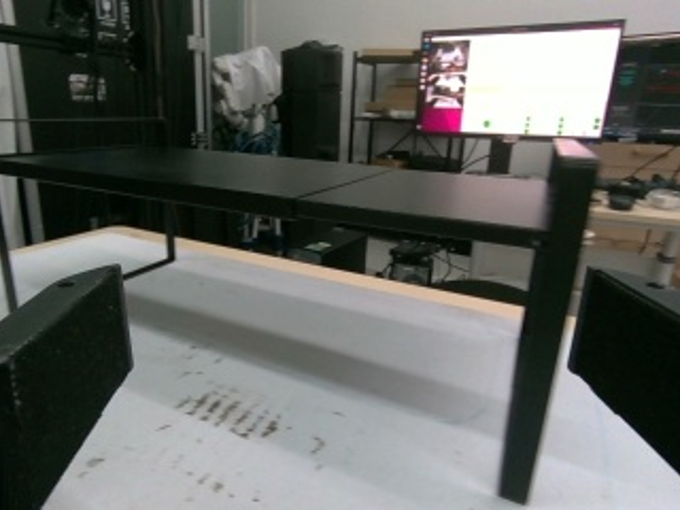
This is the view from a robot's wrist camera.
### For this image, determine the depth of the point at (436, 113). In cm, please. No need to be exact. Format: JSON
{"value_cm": 169}

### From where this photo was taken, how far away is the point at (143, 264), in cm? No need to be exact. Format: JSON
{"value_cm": 58}

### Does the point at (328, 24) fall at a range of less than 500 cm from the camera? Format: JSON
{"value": true}

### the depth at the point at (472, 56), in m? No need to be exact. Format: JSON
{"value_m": 1.60}

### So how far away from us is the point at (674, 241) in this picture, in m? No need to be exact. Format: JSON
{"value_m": 1.52}

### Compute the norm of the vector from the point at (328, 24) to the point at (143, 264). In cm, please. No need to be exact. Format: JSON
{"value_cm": 301}

